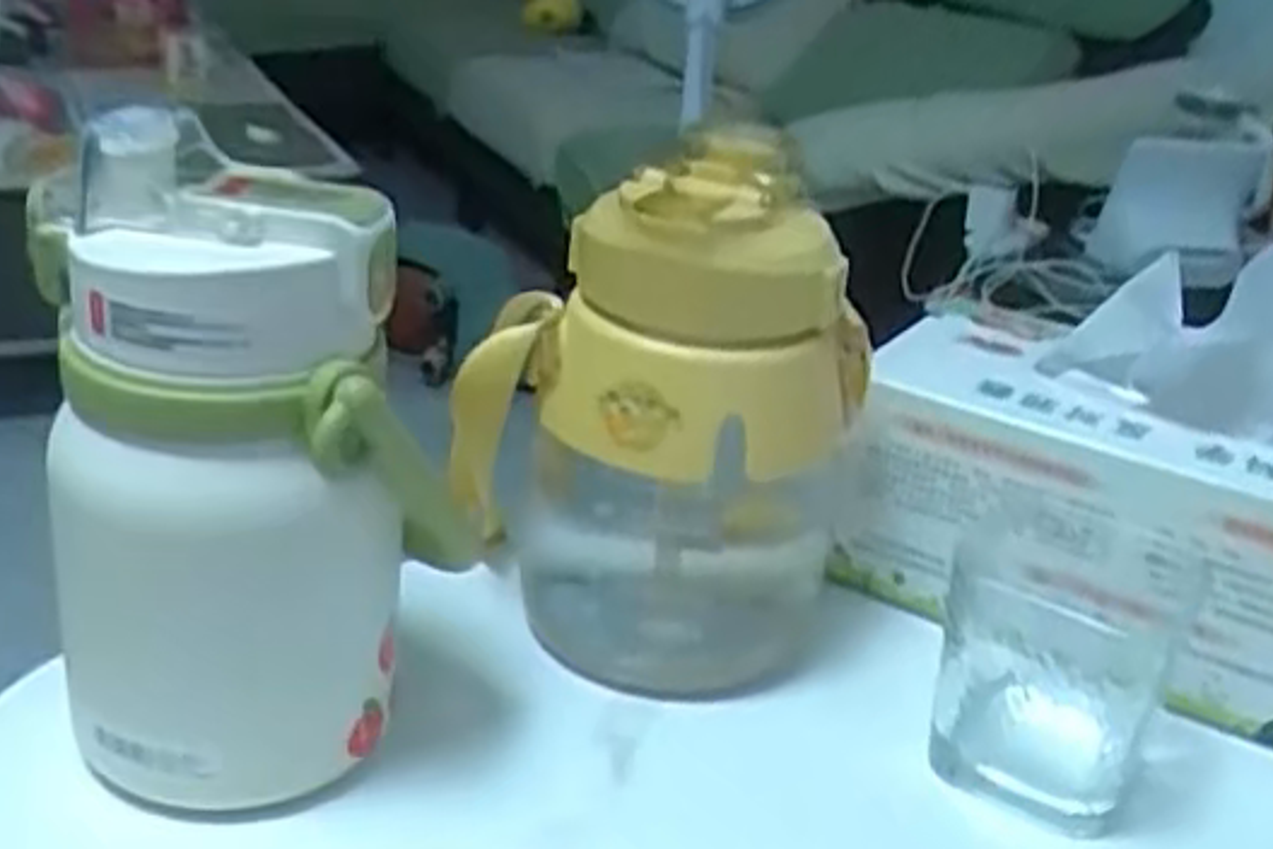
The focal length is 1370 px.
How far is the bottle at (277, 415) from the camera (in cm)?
38.5
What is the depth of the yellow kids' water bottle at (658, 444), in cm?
48.2
